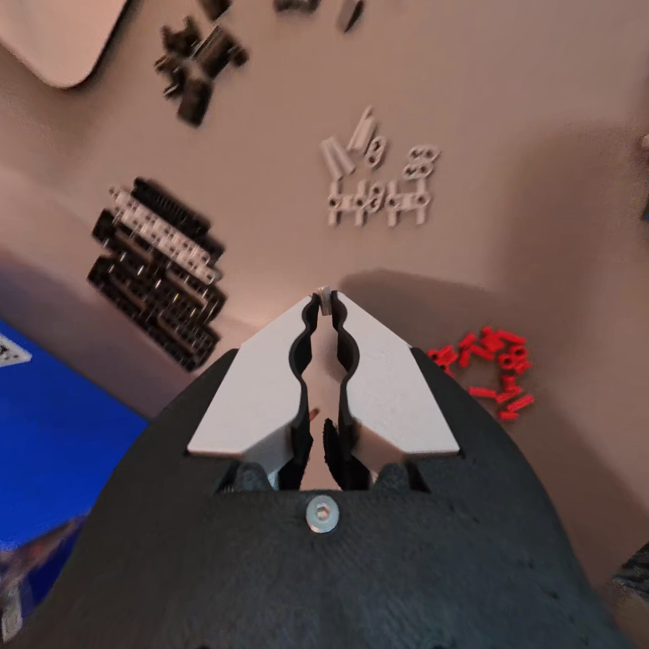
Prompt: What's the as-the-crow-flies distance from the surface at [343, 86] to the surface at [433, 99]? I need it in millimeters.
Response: 52 millimeters.

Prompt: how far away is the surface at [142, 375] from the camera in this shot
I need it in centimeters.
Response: 21.3 centimeters.

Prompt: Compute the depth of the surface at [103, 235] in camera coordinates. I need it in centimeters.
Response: 19.0 centimeters.

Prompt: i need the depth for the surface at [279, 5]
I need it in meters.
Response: 0.154 meters.

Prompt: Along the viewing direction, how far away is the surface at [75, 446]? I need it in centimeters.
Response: 16.6 centimeters.

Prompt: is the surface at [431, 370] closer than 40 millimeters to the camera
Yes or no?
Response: No.

